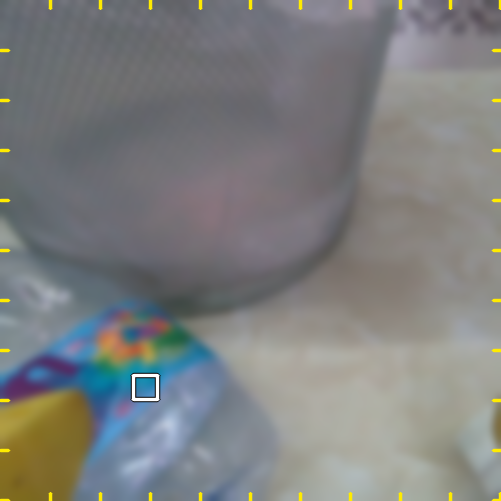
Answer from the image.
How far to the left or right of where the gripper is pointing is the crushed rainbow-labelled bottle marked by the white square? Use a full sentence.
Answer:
The side-to-side move that centers the gripper on the crushed rainbow-labelled bottle marked by the white square is 4.7 centimetres left.
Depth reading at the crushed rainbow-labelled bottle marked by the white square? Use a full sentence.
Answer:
The camera is separated from the crushed rainbow-labelled bottle marked by the white square by 13.1 centimetres.
